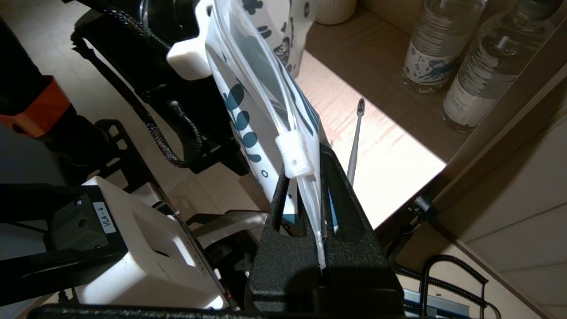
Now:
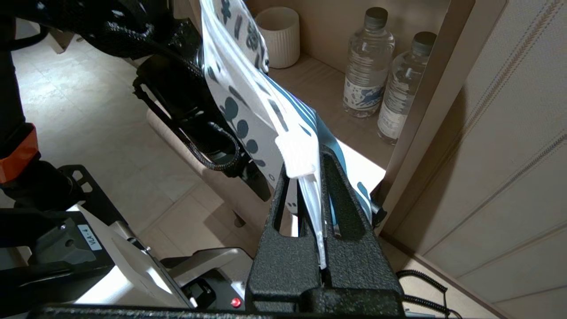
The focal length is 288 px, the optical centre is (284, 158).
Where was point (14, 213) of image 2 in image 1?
[25, 189]
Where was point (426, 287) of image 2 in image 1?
[465, 276]
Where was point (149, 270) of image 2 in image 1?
[175, 239]
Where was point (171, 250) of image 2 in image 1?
[207, 204]
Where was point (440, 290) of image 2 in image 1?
[479, 281]
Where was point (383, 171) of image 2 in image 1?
[442, 163]
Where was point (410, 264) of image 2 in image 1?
[449, 249]
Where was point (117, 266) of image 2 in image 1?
[130, 253]
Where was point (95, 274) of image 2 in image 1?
[105, 261]
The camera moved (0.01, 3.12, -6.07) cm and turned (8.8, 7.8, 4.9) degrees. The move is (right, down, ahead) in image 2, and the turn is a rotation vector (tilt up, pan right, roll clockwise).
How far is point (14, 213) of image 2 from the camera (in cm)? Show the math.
Match in image 1: (25, 189)
Lens distortion: small
With the camera's turn undone = (25, 189) rotated by (-8.8, -7.8, -4.9) degrees = (-63, 272)
Parallax in x = -63 - 14 = -77 px
Pixels from centre = -63 - 284 = -347 px
Depth = (focal length * move right - pixels from centre * move ahead) / parallax = (288 * 0.01 - (-347) * (-6.07)) / (-77) = (2.88 - 2106.29) / (-77) = -2103.41 / (-77) = 27.3 cm
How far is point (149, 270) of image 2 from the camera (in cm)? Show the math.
Match in image 1: (175, 239)
Lens distortion: small
With the camera's turn undone = (175, 239) rotated by (-8.8, -7.8, -4.9) degrees = (129, 309)
Parallax in y = 309 - 270 = 39 px
Pixels from centre = 309 - 158 = 151 px
Depth = (focal length * move down - pixels from centre * move ahead) / parallax = (288 * 3.12 - 151 * (-6.07)) / 39 = (898.56 - (-916.57)) / 39 = 1815.13 / 39 = 46.5 cm
